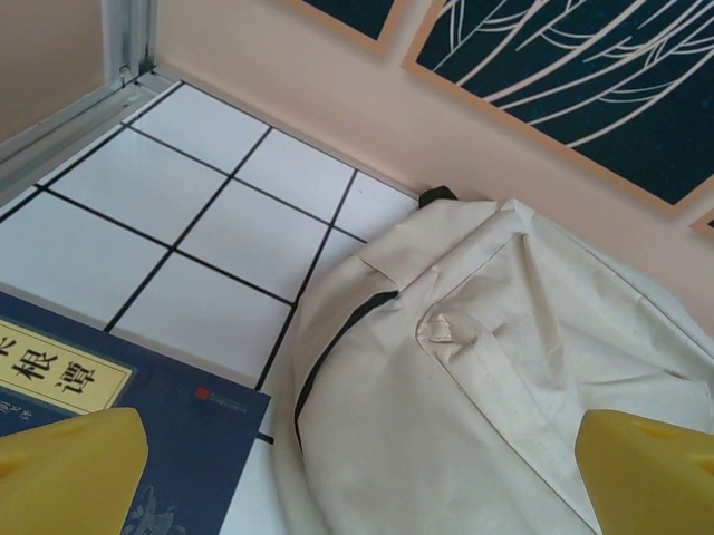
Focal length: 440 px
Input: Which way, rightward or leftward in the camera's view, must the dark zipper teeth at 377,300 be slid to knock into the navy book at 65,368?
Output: Leftward.
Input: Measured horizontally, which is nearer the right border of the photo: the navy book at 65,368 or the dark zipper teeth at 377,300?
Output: The dark zipper teeth.
